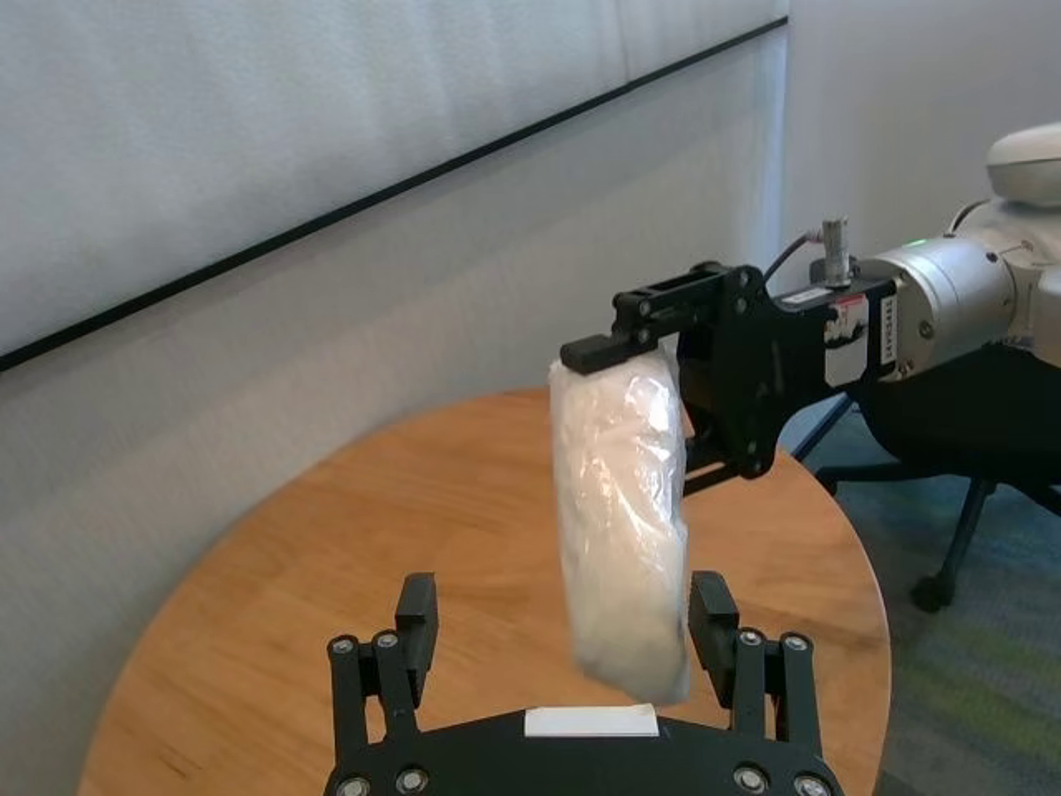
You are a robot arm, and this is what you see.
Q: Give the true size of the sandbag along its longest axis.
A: ~104 mm.
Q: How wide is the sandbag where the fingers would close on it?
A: ~39 mm.
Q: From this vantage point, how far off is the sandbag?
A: ~190 mm.
